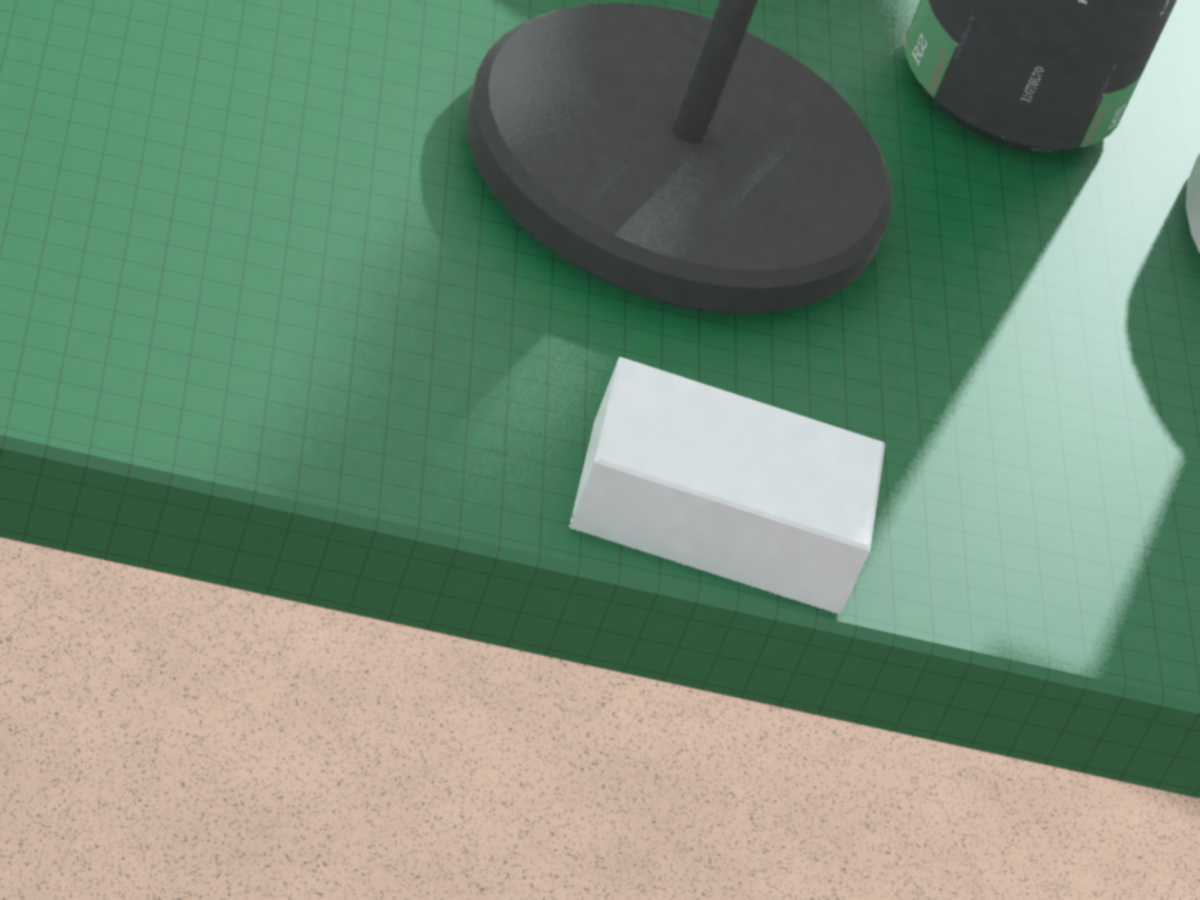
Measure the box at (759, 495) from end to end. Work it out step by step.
Actual size ≈ 6.6 cm
Edge pixels: (590, 441), (872, 531)
Size in the image = √((872 − 590)² + (531 − 441)²) = 296 px
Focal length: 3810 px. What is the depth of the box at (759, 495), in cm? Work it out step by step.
Depth = focal length × actual size ÷ size in the image = 3810 × 6.6 ÷ 296 = 85.0 cm
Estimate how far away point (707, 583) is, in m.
0.850
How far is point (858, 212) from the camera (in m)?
0.944
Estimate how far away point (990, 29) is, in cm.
98.4
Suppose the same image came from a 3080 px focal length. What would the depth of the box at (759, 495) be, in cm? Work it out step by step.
Depth = focal length × actual size ÷ size in the image = 3080 × 6.6 ÷ 296 = 68.7 cm
